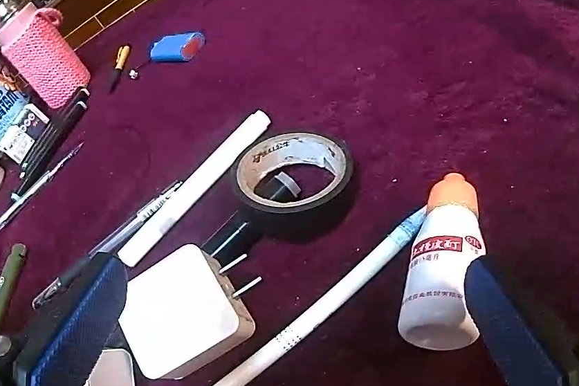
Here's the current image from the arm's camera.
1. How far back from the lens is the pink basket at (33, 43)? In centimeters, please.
About 46.6 cm.
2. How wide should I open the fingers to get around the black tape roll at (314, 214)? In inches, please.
About 2.2 in.
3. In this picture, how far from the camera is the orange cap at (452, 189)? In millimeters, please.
About 155 mm.
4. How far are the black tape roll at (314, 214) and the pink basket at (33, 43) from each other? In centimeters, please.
About 47.3 cm.
